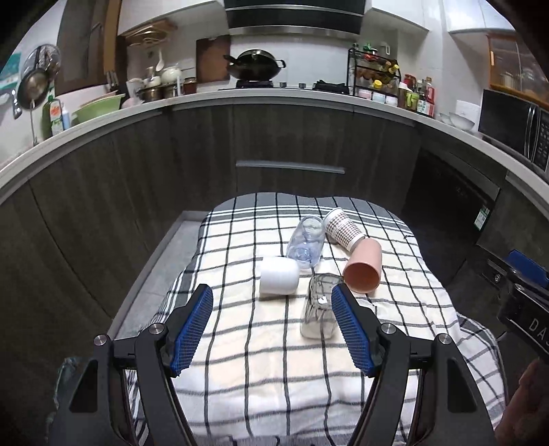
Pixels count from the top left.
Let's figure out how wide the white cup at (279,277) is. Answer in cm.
6.4
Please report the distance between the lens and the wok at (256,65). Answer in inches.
34.7
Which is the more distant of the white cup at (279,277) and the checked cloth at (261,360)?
white cup
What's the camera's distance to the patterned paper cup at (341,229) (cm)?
45.5
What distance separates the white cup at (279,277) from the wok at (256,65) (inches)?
44.4
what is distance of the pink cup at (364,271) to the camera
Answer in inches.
14.7
